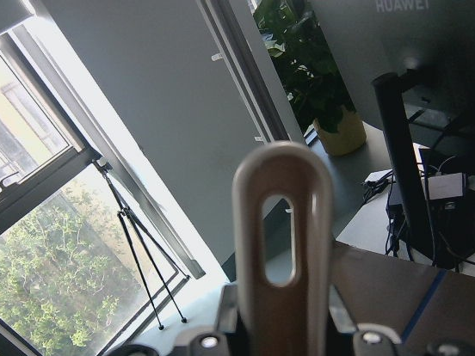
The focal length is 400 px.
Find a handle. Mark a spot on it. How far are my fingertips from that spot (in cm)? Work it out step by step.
Where the fingertips would meet: pixel (281, 303), depth ≈ 15.9 cm
Handle: pixel (284, 317), depth ≈ 13.1 cm
Forward = object depth - fingertip depth = 13.1 - 15.9 = -2.8 cm
Right of the fingertips ≈ -0.1 cm
Down from the fingertips ≈ -0.2 cm
Total distance = √(forward² + right² + down²) = √((-2.8)² + (-0.1)² + (-0.2)²) = 2.8 cm
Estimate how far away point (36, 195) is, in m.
1.636
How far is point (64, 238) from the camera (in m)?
1.865
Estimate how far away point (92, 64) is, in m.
1.380
